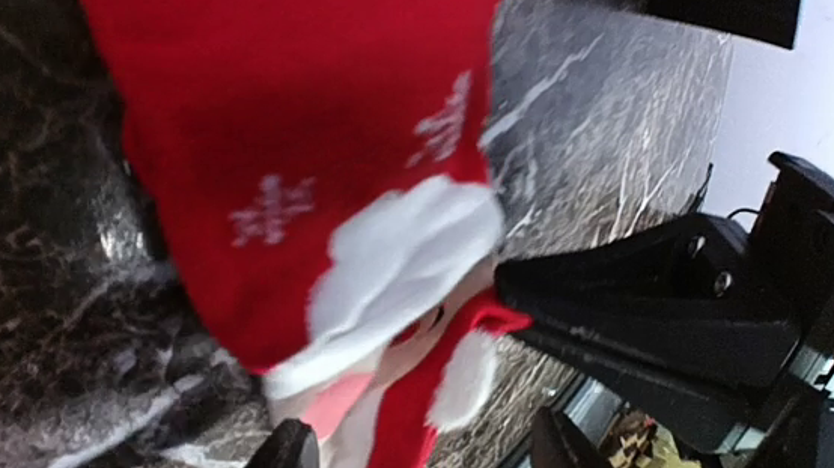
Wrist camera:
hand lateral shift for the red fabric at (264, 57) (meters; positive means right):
-0.024
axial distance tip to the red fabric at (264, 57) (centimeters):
1.2
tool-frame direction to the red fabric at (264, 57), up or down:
up
